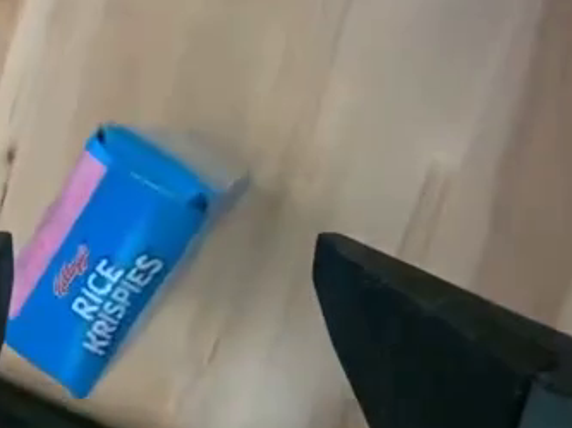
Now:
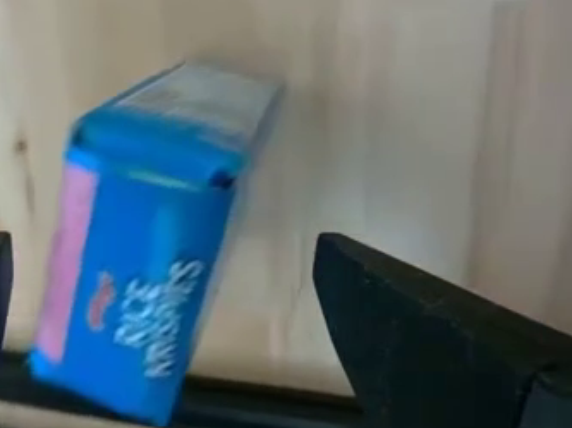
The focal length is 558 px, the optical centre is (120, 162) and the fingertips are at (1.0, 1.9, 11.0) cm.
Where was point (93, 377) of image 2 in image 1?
[38, 338]
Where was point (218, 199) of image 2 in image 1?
[192, 217]
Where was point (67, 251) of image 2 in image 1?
[59, 221]
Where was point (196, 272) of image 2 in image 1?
[155, 269]
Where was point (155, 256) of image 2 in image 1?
[128, 245]
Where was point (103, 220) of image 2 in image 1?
[99, 204]
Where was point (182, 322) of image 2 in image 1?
[128, 310]
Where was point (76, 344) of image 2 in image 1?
[36, 305]
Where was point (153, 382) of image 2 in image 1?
[87, 354]
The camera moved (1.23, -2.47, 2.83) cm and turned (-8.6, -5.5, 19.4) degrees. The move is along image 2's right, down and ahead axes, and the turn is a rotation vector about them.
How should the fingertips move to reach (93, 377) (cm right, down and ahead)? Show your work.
In image 1: (38, 338)
Lens distortion: small
Corrected for the turn = (38, 338) rotated by (8.6, 5.5, -19.4) degrees = (140, 258)
Parallax in y = 258 - 377 = -119 px
Pixels from centre = 258 - 162 = 96 px
Depth = (focal length * move down - pixels from centre * move ahead) / parallax = (558 * (-2.47) - 96 * 2.83) / (-119) = (-1378.26 - 271.68) / (-119) = -1649.94 / (-119) = 13.9 cm
Right of the camera = (x - centre x) * depth / focal length = (93 - 120) * 13.9 / 558 = -0.7 cm
Down from the camera = (y - centre y) * depth / focal length = (377 - 162) * 13.9 / 558 = 5.4 cm
From the fingertips = (right, down, depth) - fingertips = (-0.7, 5.4, 13.9) - (1.0, 1.9, 11.0) = (-1.7, 3.5, 2.9) cm
Is that point where the fingertips would close? no
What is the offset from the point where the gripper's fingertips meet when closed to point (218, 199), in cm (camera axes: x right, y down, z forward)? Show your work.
In image 1: (192, 217)
Lens distortion: small
Corrected for the turn = (192, 217) rotated by (8.6, 5.5, -19.4) degrees = (247, 98)
Parallax in y = 98 - 199 = -101 px
Pixels from centre = 98 - 162 = -64 px
Depth = (focal length * move down - pixels from centre * move ahead) / parallax = (558 * (-2.47) - (-64) * 2.83) / (-101) = (-1378.26 - (-181.12)) / (-101) = -1197.14 / (-101) = 11.9 cm
Right of the camera = (x - centre x) * depth / focal length = (218 - 120) * 11.9 / 558 = 2.1 cm
Down from the camera = (y - centre y) * depth / focal length = (199 - 162) * 11.9 / 558 = 0.8 cm
From the fingertips = (right, down, depth) - fingertips = (2.1, 0.8, 11.9) - (1.0, 1.9, 11.0) = (1.1, -1.1, 0.9) cm
Is that point where the fingertips would close? maybe
